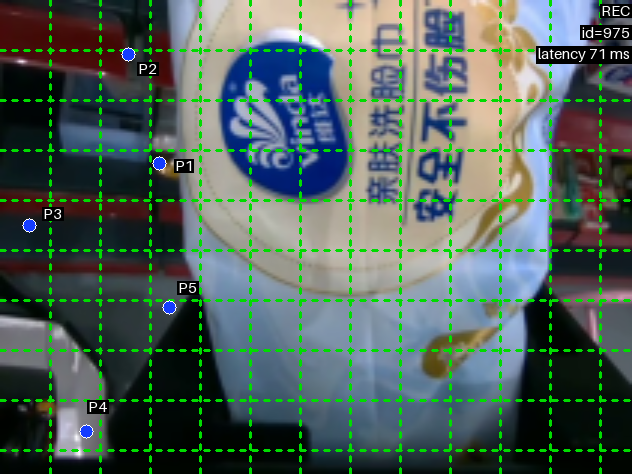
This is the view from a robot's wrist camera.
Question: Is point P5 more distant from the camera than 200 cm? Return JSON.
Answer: {"value": false}

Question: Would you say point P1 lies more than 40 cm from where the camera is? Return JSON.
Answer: {"value": true}

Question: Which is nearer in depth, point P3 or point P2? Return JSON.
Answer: {"value": "point P2"}

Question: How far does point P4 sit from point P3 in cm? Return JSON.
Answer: {"value_cm": 47.4}

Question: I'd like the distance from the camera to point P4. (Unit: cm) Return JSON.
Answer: {"value_cm": 84.7}

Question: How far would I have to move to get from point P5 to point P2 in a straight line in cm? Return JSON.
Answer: {"value_cm": 93.4}

